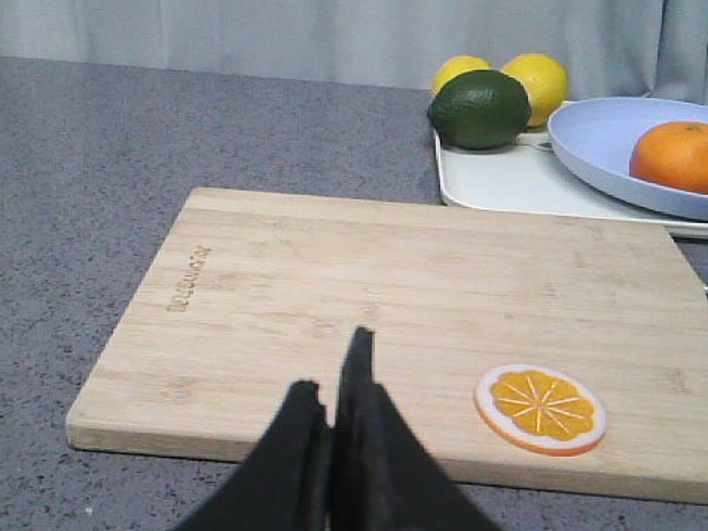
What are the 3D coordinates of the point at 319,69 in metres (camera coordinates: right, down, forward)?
(-0.038, -0.214, 0.797)

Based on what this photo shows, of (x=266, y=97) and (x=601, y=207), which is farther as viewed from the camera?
(x=266, y=97)

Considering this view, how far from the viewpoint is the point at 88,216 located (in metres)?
0.500

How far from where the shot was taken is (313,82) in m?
0.799

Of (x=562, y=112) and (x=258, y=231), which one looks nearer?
(x=258, y=231)

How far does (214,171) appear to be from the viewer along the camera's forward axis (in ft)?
1.898

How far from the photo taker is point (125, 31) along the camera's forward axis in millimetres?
783

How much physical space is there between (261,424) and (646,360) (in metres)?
0.199

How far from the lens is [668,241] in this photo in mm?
493

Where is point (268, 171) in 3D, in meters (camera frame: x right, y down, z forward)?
(-0.069, -0.075, 0.585)

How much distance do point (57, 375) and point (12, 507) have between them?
0.268 ft

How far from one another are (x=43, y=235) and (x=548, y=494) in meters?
0.347

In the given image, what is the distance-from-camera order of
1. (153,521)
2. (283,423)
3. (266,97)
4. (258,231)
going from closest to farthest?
(283,423)
(153,521)
(258,231)
(266,97)

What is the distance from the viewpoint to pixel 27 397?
34.4cm

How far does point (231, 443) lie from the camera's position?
0.311 meters

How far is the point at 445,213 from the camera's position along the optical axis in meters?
0.503

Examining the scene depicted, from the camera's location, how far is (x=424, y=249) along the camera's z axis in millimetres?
459

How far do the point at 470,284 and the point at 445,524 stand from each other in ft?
1.162

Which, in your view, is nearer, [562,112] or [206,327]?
[206,327]

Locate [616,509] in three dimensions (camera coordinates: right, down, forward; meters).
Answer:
(0.111, 0.103, 0.311)

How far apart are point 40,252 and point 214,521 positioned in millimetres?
422

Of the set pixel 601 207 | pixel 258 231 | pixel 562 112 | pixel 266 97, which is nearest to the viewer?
pixel 258 231

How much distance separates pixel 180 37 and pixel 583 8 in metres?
0.422
